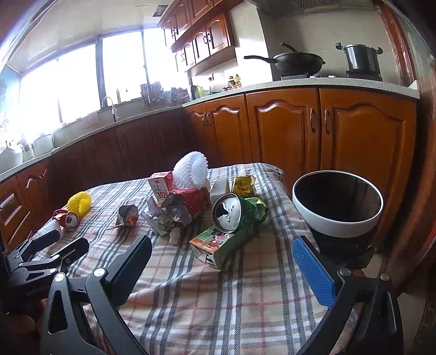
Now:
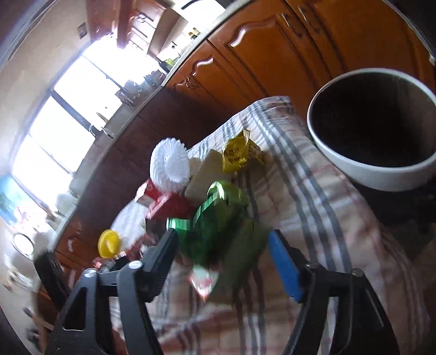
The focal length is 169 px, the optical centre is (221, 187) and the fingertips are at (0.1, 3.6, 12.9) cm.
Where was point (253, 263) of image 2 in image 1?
[239, 247]
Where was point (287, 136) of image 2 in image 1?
[277, 190]
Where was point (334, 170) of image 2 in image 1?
[299, 216]
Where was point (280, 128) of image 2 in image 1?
[274, 185]
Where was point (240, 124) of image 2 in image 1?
[244, 172]
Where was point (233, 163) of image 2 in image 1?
[239, 190]
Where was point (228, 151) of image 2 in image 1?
[238, 183]
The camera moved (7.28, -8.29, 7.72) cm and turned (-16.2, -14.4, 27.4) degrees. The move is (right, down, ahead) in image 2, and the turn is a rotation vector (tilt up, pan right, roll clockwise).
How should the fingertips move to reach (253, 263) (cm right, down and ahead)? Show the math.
In image 1: (239, 247)
Lens distortion: small
Without the rotation = (239, 247) rotated by (16.2, 14.4, -27.4) degrees = (296, 176)
Parallax in y = 176 - 263 = -87 px
Pixels from centre = 176 - 187 = -11 px
Depth = (focal length * move down - pixels from centre * move ahead) / parallax = (169 * (-8.29) - (-11) * 7.72) / (-87) = (-1401.01 - (-84.92)) / (-87) = -1316.09 / (-87) = 15.1 cm
Right of the camera: about 3.1 cm
Down from the camera: about 7.4 cm
From the fingertips = (right, down, depth) - fingertips = (3.1, 7.4, 15.1) - (0.1, 3.6, 12.9) = (3.0, 3.8, 2.2) cm
Would closing now pinch that exact spot? no
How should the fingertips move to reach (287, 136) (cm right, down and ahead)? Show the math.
In image 1: (277, 190)
Lens distortion: too large to triangulate
Depth: about 20.0 cm
Right of the camera: about 8.6 cm
Down from the camera: about -6.7 cm
From the fingertips = (right, down, depth) - fingertips = (8.6, -6.7, 20.0) - (0.1, 3.6, 12.9) = (8.5, -10.3, 7.1) cm
Would closing now pinch that exact spot? no
